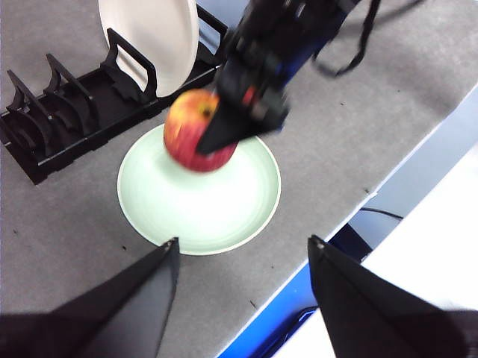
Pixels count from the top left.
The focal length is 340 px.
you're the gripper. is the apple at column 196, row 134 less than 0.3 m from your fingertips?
yes

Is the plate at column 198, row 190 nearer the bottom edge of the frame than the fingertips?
no

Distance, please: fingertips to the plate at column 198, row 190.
311 mm

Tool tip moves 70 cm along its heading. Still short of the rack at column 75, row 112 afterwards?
no

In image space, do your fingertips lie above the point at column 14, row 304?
yes

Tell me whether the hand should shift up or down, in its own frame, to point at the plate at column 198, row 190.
down

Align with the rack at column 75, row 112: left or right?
left

